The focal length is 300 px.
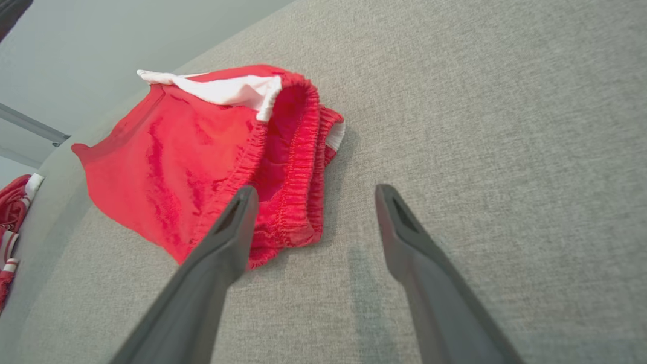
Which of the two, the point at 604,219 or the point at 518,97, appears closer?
the point at 604,219

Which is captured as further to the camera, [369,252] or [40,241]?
[40,241]

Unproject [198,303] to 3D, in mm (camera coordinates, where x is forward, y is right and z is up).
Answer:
(66, -28, -27)

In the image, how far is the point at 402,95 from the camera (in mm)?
187

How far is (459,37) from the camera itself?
18.6cm

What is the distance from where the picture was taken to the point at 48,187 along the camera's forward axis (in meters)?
0.44

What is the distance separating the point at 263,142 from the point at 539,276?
139 millimetres

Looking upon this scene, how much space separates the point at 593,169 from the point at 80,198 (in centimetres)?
47.2

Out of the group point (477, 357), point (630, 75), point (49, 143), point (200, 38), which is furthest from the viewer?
point (49, 143)

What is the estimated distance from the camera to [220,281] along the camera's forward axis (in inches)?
2.98

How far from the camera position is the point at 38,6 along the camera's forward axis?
22.34 inches

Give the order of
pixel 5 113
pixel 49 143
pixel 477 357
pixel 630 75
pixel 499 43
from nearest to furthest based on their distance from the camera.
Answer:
pixel 477 357
pixel 630 75
pixel 499 43
pixel 5 113
pixel 49 143

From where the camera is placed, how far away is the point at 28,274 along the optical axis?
0.35 meters

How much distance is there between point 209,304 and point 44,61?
39.01 inches

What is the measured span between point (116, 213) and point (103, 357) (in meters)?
0.11

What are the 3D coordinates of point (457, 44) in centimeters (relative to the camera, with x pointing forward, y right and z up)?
(18.5, 8.3, 8.5)

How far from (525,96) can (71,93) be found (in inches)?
42.10

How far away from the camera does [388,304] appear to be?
0.15 m

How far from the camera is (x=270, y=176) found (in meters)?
0.17

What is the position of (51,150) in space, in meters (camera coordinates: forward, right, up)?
(0.930, -0.919, 0.107)

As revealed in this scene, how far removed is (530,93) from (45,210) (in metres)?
0.57

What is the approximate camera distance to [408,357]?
13.6cm

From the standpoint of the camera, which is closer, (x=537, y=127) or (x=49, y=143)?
(x=537, y=127)
